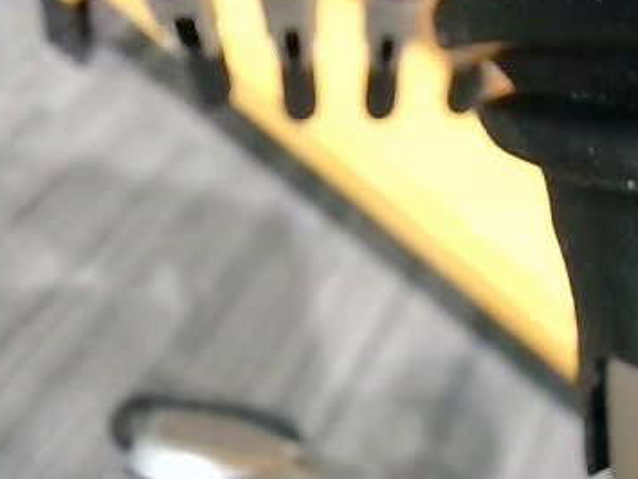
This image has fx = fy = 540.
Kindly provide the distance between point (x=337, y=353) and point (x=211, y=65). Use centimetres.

Roughly 44.9 cm.

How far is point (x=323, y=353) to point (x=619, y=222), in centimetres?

Roughly 52.7 cm.

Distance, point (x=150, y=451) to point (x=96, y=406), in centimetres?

Roughly 6.2 cm.

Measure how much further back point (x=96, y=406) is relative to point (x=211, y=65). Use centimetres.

Roughly 32.2 cm.

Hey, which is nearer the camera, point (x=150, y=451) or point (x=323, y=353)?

Point (x=150, y=451).

